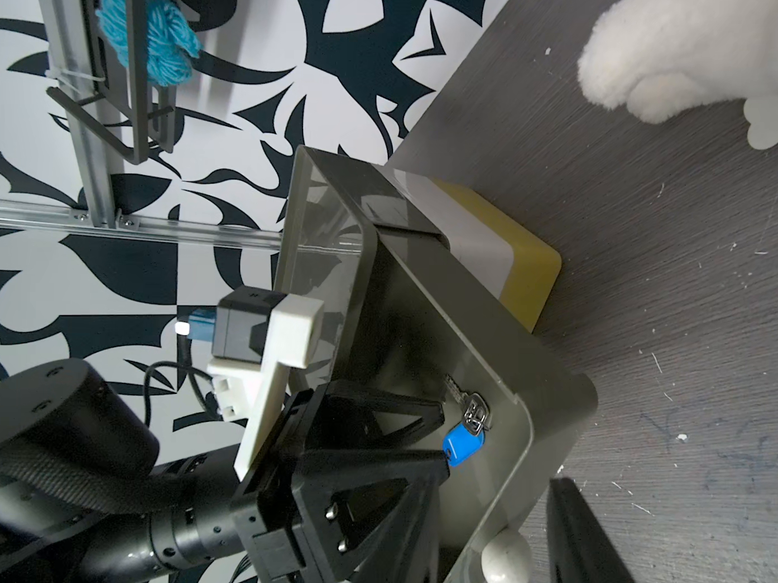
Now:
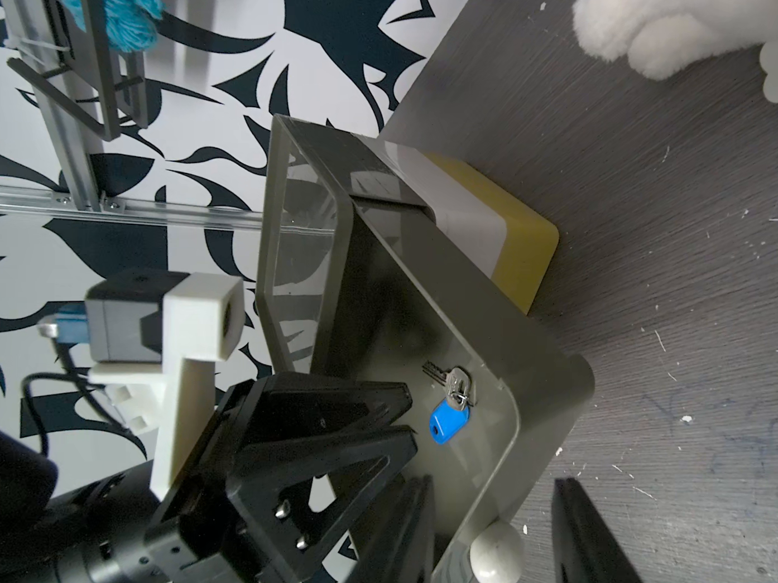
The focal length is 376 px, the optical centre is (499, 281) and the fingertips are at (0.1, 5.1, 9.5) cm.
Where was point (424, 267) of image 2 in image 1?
[440, 290]
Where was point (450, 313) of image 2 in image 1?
[466, 332]
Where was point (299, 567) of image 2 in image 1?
[337, 568]
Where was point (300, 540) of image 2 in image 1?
[341, 543]
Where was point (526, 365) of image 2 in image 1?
[537, 381]
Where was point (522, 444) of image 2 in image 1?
[533, 454]
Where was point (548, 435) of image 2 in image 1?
[553, 449]
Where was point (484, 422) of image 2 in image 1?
[493, 437]
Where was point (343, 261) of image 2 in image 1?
[366, 283]
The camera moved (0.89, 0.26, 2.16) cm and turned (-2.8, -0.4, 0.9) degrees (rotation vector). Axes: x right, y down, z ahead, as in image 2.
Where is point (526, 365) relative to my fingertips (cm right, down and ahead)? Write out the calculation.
Match in image 1: (537, 381)
Lens distortion: small
With the camera's turn undone = (537, 381) rotated by (2.8, 0.4, -0.9) degrees = (541, 361)
Parallax in x = 541 - 526 = 15 px
Pixels from centre = 541 - 499 = 42 px
Depth = (focal length × move right - pixels from centre × move ahead) / parallax = (376 × 0.89 - 42 × 2.16) / 15 = (334.64 - 90.72) / 15 = 243.92 / 15 = 16.3 cm
Right of the camera ≈ 1.2 cm
Down from the camera ≈ 3.4 cm
From the fingertips = (right, down, depth) - fingertips = (1.2, 3.4, 16.3) - (0.1, 5.1, 9.5) = (1.1, -1.7, 6.8) cm
Between the fingers? no
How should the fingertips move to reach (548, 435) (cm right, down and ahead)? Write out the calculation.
Match in image 1: (553, 449)
Lens distortion: small
With the camera's turn undone = (553, 449) rotated by (2.8, 0.4, -0.9) degrees = (557, 427)
Parallax in x = 557 - 548 = 9 px, too small to triangulate
Depth ≈ 16.5 cm
Right of the camera ≈ 2.2 cm
Down from the camera ≈ 6.3 cm
From the fingertips = (right, down, depth) - fingertips = (2.2, 6.3, 16.5) - (0.1, 5.1, 9.5) = (2.1, 1.2, 7.0) cm
Between the fingers? no
